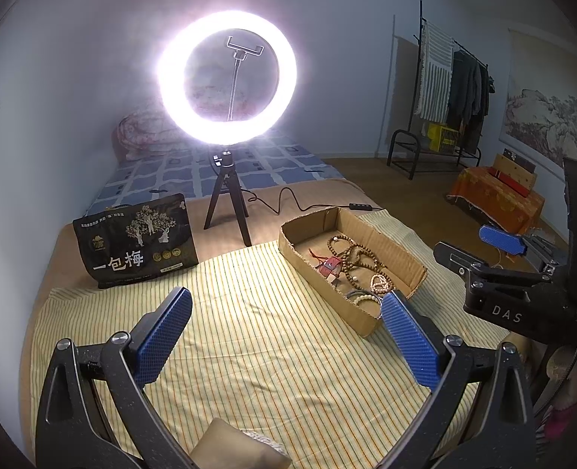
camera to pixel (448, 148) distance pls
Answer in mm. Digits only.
1800
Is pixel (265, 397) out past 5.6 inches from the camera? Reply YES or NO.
YES
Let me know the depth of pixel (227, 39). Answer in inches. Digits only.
11
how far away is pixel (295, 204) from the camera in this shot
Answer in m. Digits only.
0.65
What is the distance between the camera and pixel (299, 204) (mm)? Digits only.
647
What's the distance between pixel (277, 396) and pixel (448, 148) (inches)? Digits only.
98
